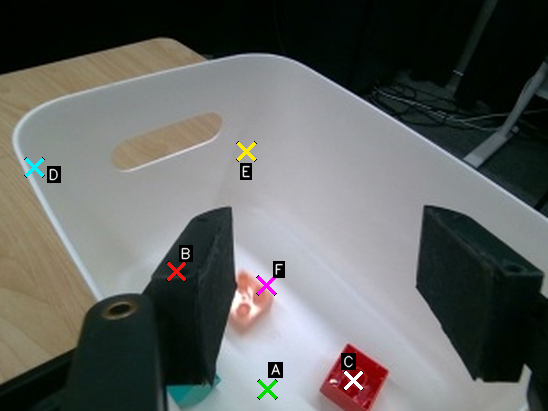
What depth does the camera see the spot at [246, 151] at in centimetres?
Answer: 31.0
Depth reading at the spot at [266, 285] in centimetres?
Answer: 30.3
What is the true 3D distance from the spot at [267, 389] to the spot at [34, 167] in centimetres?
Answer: 18.7
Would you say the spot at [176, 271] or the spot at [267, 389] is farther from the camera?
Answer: spot at [267, 389]
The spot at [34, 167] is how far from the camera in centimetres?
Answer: 18.3
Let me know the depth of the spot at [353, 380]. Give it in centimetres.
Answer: 24.1
